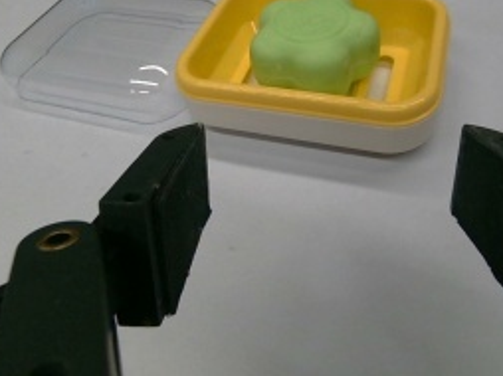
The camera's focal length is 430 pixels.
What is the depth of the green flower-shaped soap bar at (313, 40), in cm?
21.0
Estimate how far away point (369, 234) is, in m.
0.184
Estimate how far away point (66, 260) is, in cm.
6.1
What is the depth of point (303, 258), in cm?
18.1
